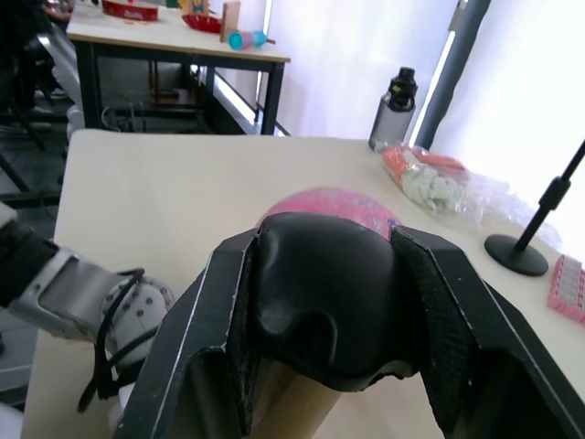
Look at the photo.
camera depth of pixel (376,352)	66 mm
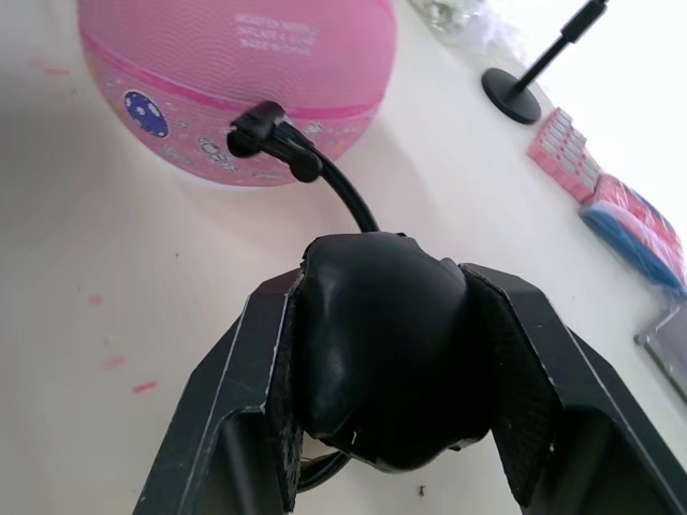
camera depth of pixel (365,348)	71 mm
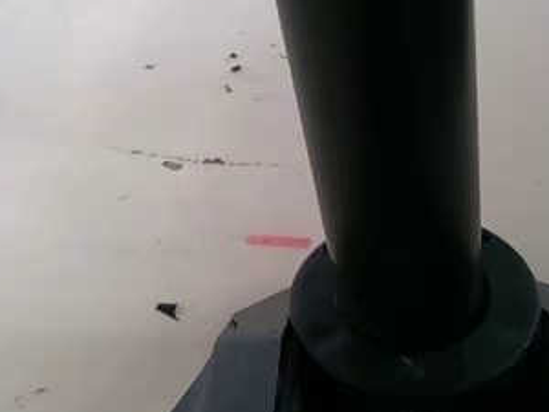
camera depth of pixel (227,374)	72 mm
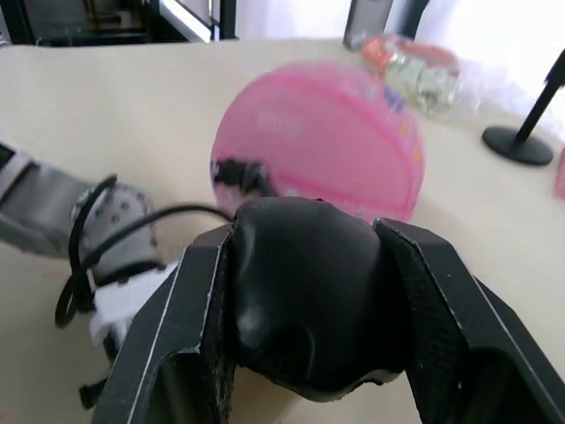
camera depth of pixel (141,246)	264 mm
